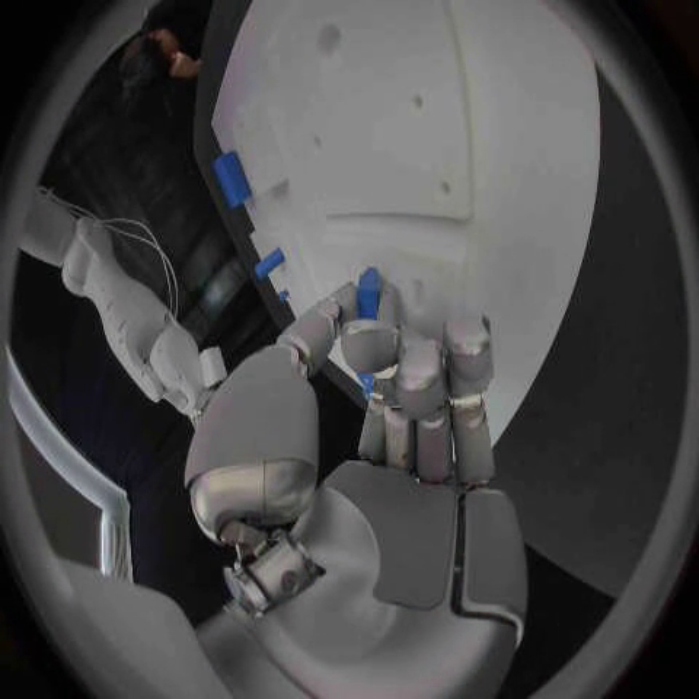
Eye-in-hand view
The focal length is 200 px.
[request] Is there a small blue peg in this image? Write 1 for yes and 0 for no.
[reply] 1
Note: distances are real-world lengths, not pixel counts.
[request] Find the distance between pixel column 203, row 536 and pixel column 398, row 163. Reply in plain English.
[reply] Estimated: 120.5 centimetres.
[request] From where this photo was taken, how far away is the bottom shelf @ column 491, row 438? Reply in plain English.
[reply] No bottom shelf in view, so I can't say.
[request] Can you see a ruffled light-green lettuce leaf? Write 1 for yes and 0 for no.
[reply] 0
